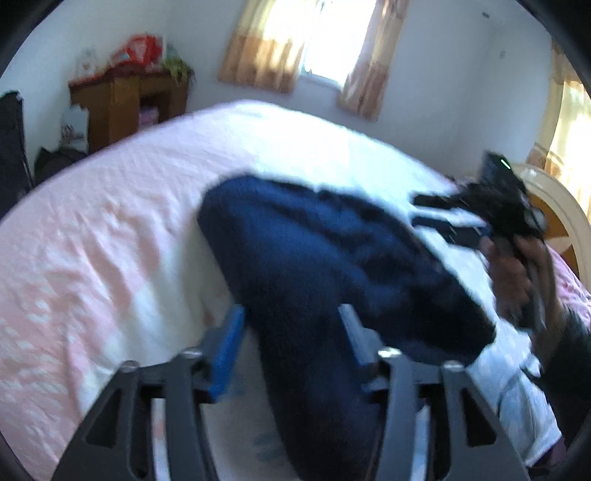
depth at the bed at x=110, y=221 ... 0.24 metres
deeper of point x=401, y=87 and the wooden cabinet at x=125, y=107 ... Point x=401, y=87
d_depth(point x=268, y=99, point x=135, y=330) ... 1.69 metres
